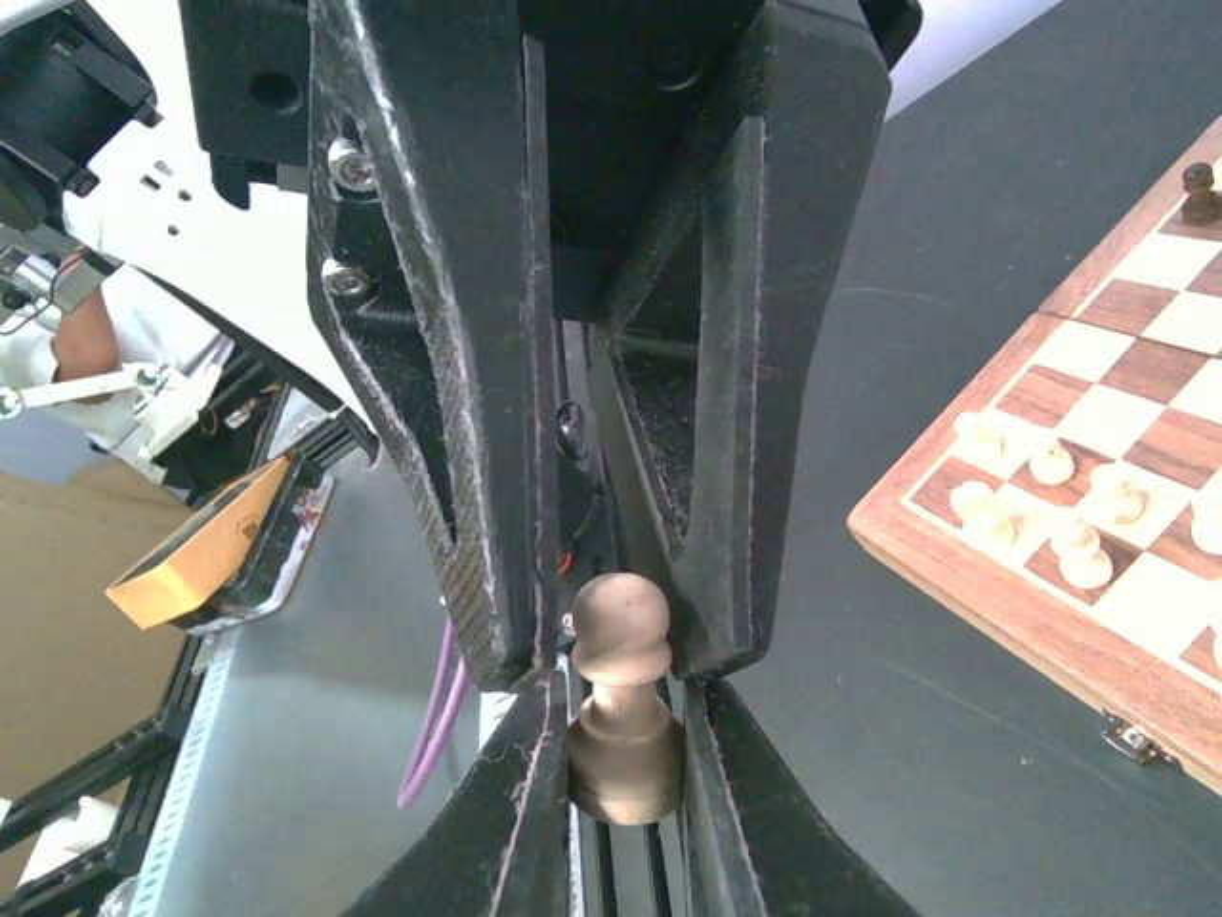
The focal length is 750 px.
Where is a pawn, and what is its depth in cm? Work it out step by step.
Location: (625, 736)
Edges: (626, 574), (626, 824)
Apparent size = 824 - 574 = 250 px
True size: about 2.9 cm
Distance from the camera = focal length * true size / apparent size = 750 * 2.9 / 250 = 8.7 cm
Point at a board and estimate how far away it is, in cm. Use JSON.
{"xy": [1114, 371], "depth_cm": 32.6}
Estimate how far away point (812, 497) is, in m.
0.420
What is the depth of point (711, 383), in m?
0.091
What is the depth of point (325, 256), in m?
0.106
